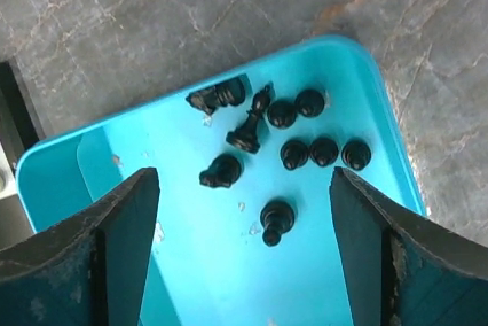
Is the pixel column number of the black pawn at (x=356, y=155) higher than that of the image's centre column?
Yes
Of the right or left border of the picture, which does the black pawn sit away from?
Left
